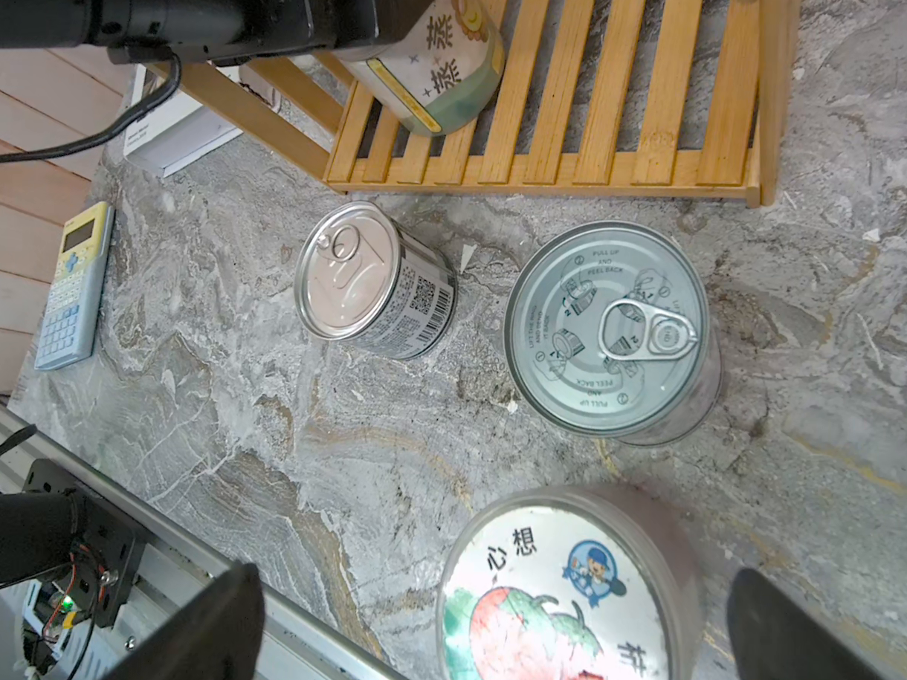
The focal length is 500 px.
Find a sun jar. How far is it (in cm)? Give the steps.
Location: (437, 68)
Endpoints: (380, 101), (495, 24)
Size in pixels = √((495 - 380)² + (101 - 24)²) = 138 px
True size ≈ 7.9 cm
Depth = focal length · true size / size in pixels = 500 · 7.9 / 138 = 28.6 cm
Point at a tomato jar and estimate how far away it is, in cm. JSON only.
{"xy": [554, 631], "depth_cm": 15.9}
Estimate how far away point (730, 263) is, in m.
0.244
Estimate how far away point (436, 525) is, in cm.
28.4
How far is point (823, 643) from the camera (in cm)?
7.2
